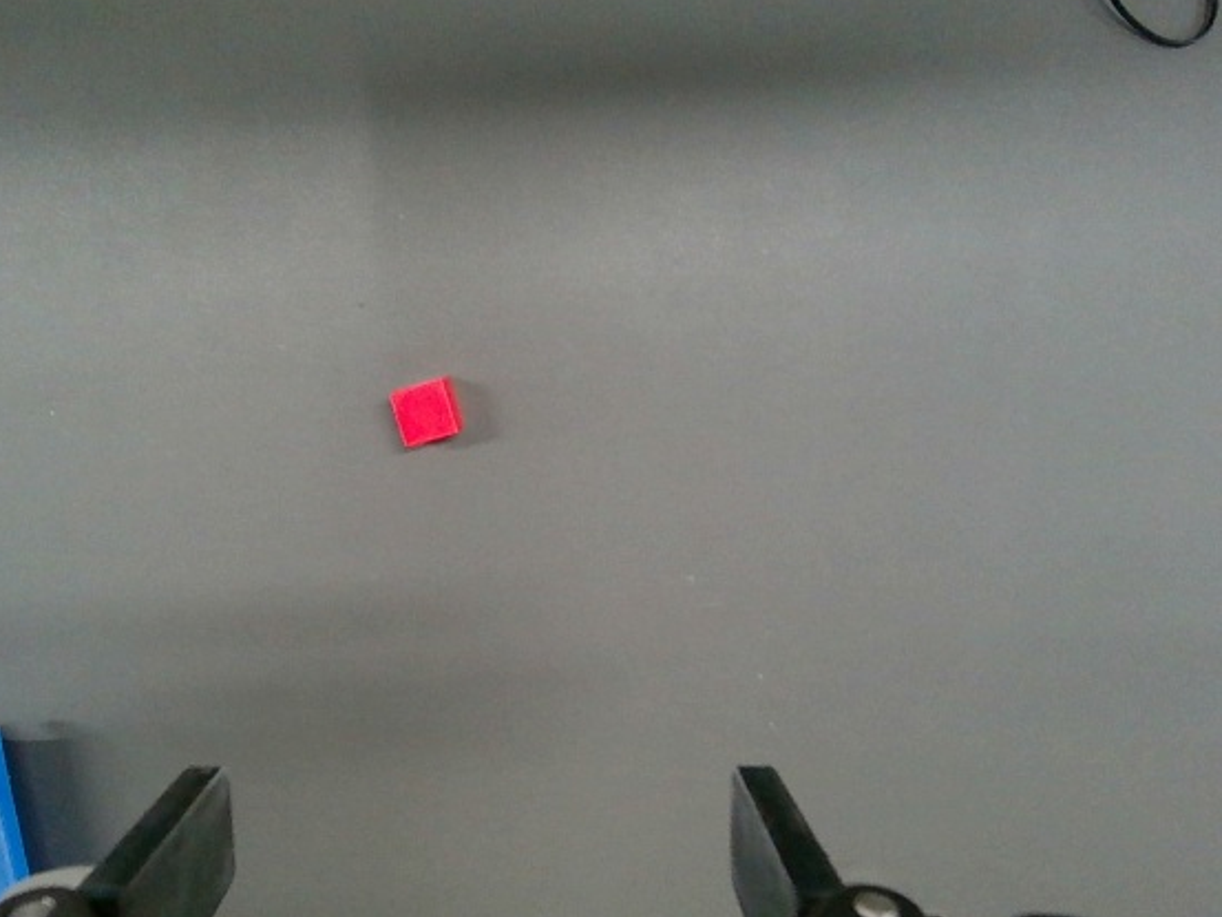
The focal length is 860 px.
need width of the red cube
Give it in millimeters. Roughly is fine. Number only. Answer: 46
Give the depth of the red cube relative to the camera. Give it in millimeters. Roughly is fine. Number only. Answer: 565
